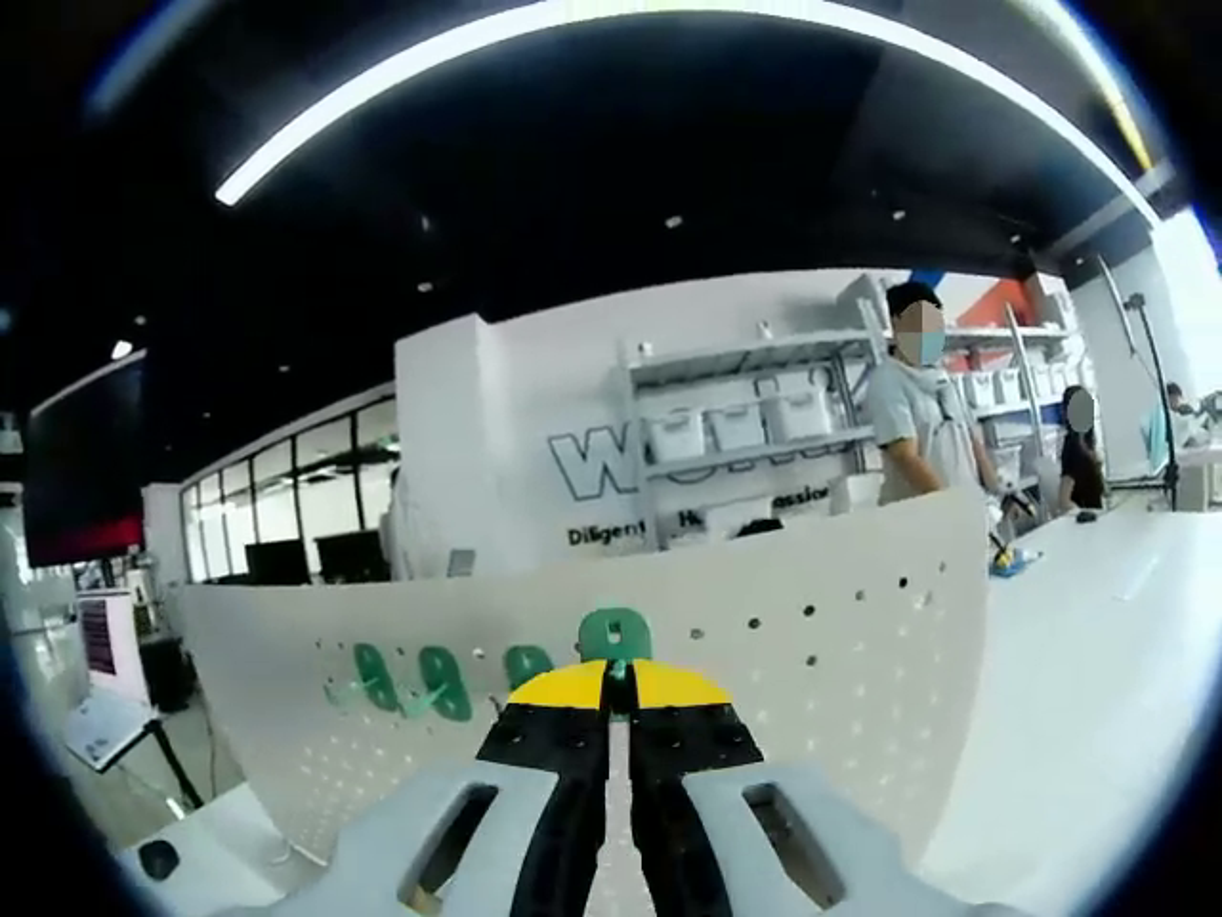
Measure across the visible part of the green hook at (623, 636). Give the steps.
True span ≈ 2.4 cm
Opposite edges: (579, 636), (650, 636)
Apparent span = 650 − 579 = 71 px
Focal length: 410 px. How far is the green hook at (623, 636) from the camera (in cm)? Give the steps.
Distance from the camera = focal length × true span ÷ apparent span = 410 × 2.4 ÷ 71 = 13.9 cm
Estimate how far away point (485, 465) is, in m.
2.53
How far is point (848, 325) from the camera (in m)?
2.37
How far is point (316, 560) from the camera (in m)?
3.41
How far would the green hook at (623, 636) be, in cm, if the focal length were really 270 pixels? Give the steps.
Distance from the camera = focal length × true span ÷ apparent span = 270 × 2.4 ÷ 71 = 9.1 cm
